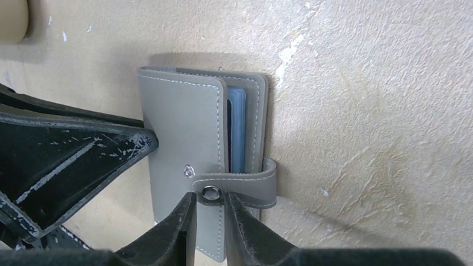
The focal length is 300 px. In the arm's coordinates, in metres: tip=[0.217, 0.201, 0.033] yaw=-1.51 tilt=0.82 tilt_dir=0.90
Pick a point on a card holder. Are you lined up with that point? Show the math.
Card holder: at (182, 93)
Spot straight below the gripper: (213, 195)
Offset right in the picture ~ -0.021 m
Offset up in the picture ~ 0.049 m
Picture right, in the arm's axes = (cos(yaw), sin(yaw)) = (cos(-1.51), sin(-1.51)) = (0.061, -0.998)
Picture up, in the arm's axes = (-sin(yaw), cos(yaw)) = (0.998, 0.061)
Move = offset right * picture right + offset up * picture up = -0.021 * (0.061, -0.998) + 0.049 * (0.998, 0.061) = (0.048, 0.024) m
New position = tip + move = (0.217, 0.201) + (0.048, 0.024) = (0.265, 0.225) m
Length of the move = sqrt(0.048**2 + 0.024**2) = 0.054 m
Lined up (within 0.02 m)? 0.054 >= 0.02, so no
